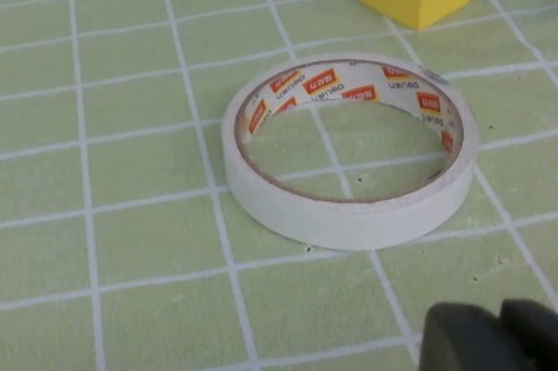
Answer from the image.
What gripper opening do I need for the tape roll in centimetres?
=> A gripper closing on the tape roll needs an opening of about 8.9 centimeters.
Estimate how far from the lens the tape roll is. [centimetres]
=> The range from the camera to the tape roll is 30.7 centimeters.
